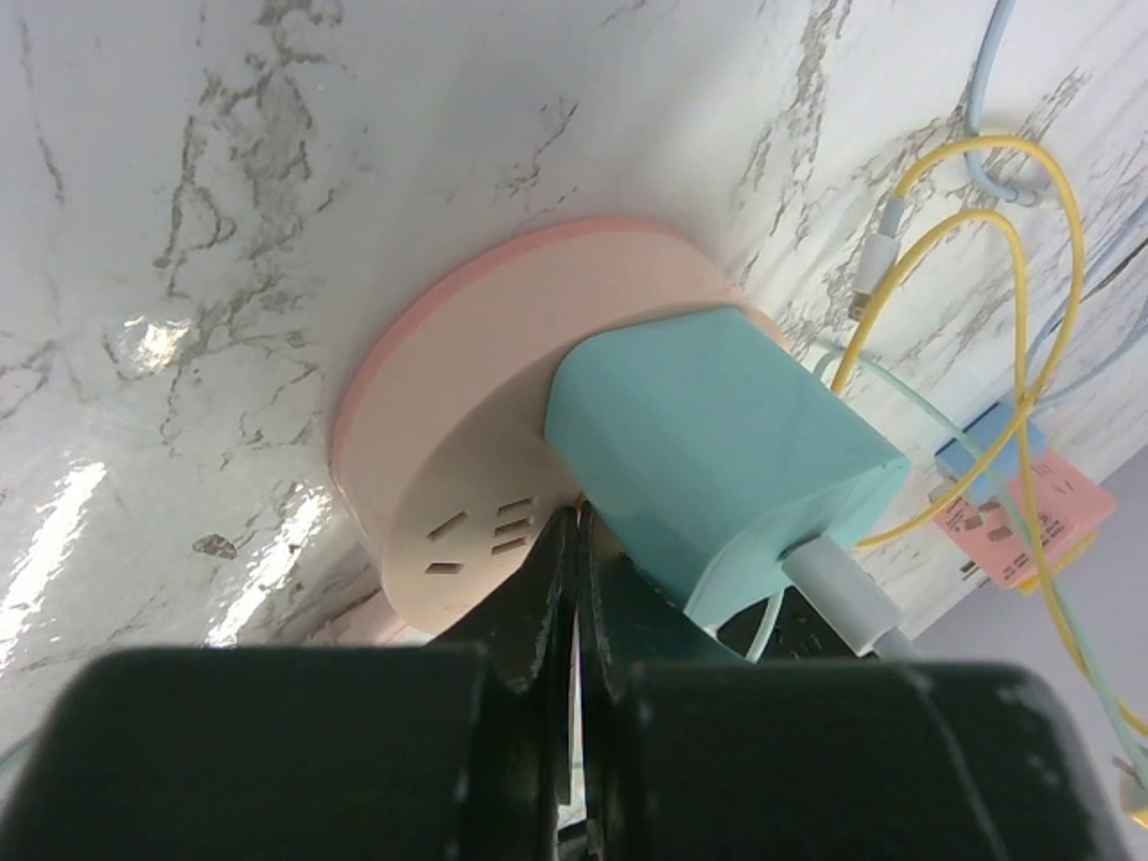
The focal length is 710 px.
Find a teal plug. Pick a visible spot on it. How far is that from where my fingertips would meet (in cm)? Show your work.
Where the fingertips would meet: pixel (576, 521), depth ~ 14.9 cm
Teal plug: pixel (707, 447), depth ~ 9.7 cm
Ahead = object depth - fingertip depth = 9.7 - 14.9 = -5.2 cm
Right of the fingertips ~ 1.9 cm
Down from the fingertips ~ -1.7 cm
Distance = sqrt(ahead**2 + right**2 + down**2) = sqrt((-5.2)**2 + 1.9**2 + (-1.7)**2) = 5.8 cm
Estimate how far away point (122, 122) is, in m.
0.087
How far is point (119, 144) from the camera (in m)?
0.089
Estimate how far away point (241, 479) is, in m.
0.136
